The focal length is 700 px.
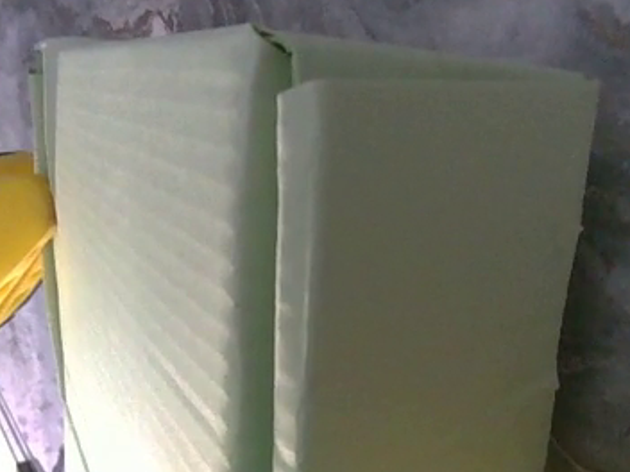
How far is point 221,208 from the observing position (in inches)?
2.83

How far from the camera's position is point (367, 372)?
69mm

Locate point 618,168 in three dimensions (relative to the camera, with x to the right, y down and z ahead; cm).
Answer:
(3.8, -0.8, 9.0)

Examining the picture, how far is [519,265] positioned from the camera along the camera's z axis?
7.5 centimetres

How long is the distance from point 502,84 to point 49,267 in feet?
0.549

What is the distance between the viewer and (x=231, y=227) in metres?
0.070

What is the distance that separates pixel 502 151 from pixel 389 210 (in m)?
0.014

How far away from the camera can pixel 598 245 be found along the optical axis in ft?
0.308

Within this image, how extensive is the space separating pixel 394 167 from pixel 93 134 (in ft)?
0.289

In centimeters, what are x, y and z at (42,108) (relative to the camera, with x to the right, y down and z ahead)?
(-7.4, -3.5, 18.7)

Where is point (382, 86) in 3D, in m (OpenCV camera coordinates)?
(0.006, -0.013, 0.063)

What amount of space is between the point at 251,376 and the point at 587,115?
0.146ft

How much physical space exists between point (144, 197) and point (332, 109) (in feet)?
0.162

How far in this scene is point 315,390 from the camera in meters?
0.066

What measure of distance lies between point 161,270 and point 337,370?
0.038 m

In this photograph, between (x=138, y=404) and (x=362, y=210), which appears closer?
(x=362, y=210)

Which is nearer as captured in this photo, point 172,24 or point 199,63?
point 199,63

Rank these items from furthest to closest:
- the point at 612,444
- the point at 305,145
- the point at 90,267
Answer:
the point at 90,267, the point at 612,444, the point at 305,145

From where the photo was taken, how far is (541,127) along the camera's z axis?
0.072 meters

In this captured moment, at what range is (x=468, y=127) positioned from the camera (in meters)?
0.068

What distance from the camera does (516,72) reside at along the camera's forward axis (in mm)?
76

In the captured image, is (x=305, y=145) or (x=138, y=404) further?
(x=138, y=404)

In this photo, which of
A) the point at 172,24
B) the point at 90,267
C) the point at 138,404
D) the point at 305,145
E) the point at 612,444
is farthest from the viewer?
the point at 172,24
